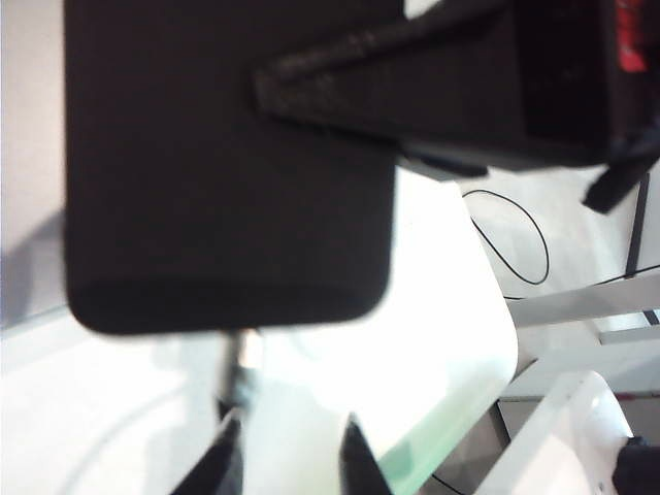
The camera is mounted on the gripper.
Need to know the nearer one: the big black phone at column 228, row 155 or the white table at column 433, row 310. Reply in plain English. Pretty sure it's the big black phone.
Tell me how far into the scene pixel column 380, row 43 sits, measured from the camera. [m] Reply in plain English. 0.115 metres.
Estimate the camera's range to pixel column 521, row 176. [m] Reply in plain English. I'd say 2.004 metres.
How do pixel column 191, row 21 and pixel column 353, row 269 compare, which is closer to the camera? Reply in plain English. Pixel column 191, row 21 is the nearer one.
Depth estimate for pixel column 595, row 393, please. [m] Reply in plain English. The depth is 0.355 metres.
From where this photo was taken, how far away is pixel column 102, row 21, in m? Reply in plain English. The camera is 0.098 metres from pixel column 102, row 21.
